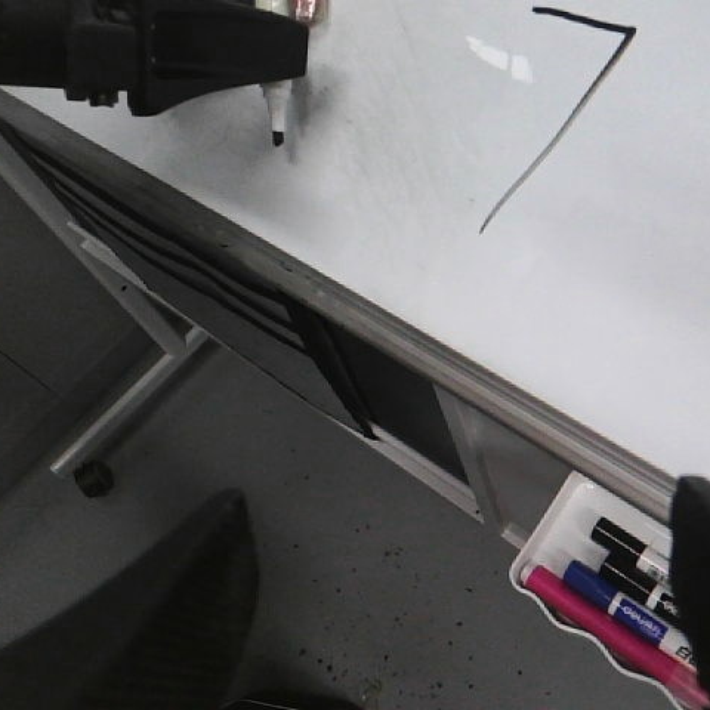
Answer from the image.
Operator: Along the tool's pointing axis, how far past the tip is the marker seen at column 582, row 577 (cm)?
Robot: 25.0 centimeters.
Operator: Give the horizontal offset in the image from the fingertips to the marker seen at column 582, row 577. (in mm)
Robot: Right: 75 millimeters.
